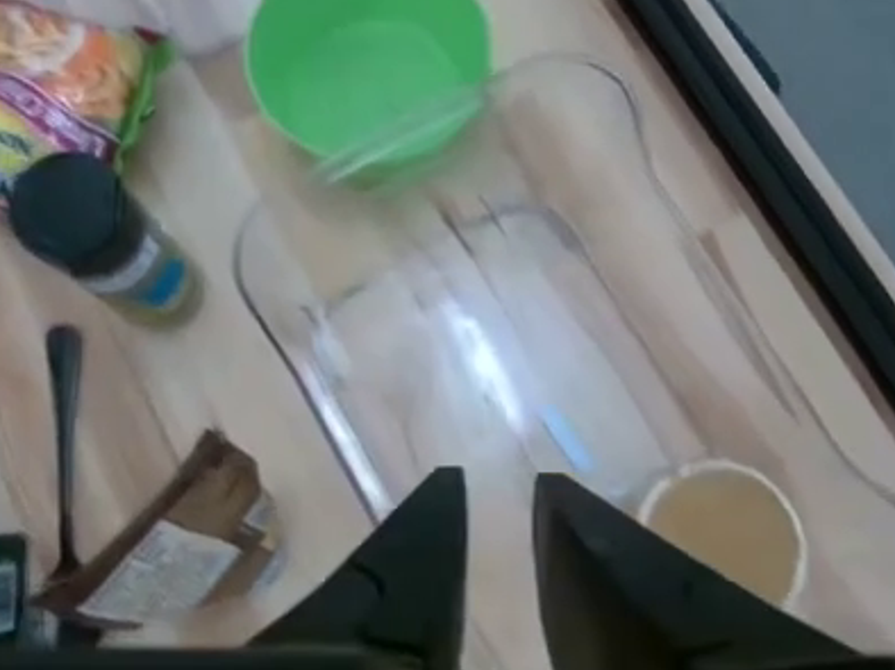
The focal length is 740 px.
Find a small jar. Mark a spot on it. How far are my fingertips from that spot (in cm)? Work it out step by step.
Where the fingertips would meet: pixel (504, 502), depth ≈ 10.9 cm
Small jar: pixel (82, 225), depth ≈ 27.1 cm
Forward = object depth - fingertip depth = 27.1 - 10.9 = 16.2 cm
Right of the fingertips ≈ -14.0 cm
Down from the fingertips ≈ -7.4 cm
Distance = sqrt(forward^2 + right^2 + down^2) = sqrt(16.2^2 + (-14.0)^2 + (-7.4)^2) = 22.7 cm
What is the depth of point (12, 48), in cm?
35.7
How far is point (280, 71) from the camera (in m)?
0.378
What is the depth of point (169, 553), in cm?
26.1
